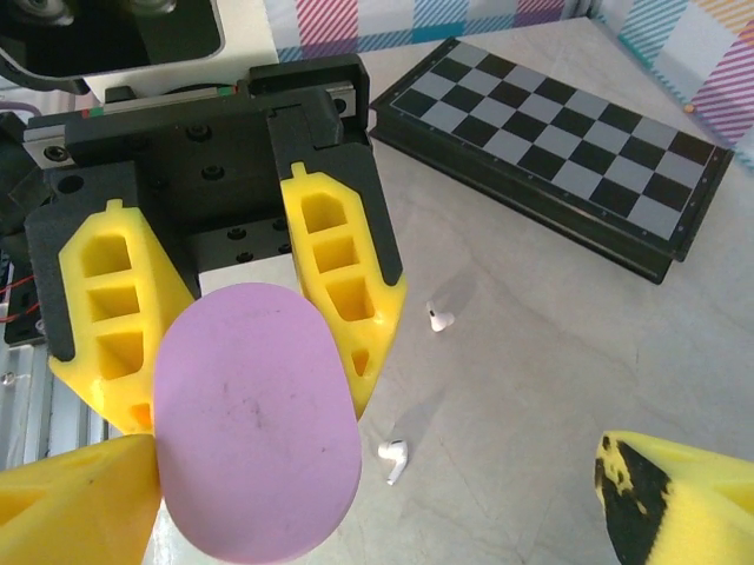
Tell me how long the chessboard is, end to end. Answer in cm. Number only. -> 35.2
Find the depth of the chessboard. Answer in cm. Number only. -> 46.5
